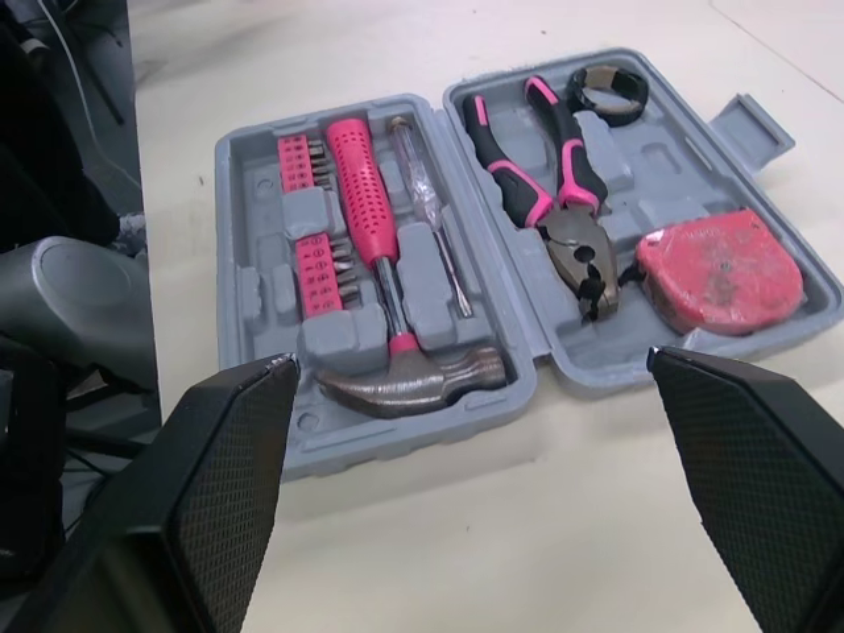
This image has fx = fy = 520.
Measured side to side, is the pink tape measure at pixel (719, 271) larger than 14 cm? Answer yes or no. -> no
Quick one: depth of the pink-handled pliers at pixel (579, 169)? No need to be exact. Answer in a sentence. -> The pink-handled pliers at pixel (579, 169) are at a depth of 25 cm.
Which of the grey tool case at pixel (685, 173) or the black tape roll at pixel (608, 91) is the shorter distance from the camera? Answer in a sentence. -> The grey tool case at pixel (685, 173) and the black tape roll at pixel (608, 91) differ in depth, and the closer of them is the grey tool case.
The pink tape measure at pixel (719, 271) — depth? No need to be exact. Answer in a sentence. -> The distance from the camera to the pink tape measure at pixel (719, 271) comes out to 21 cm.
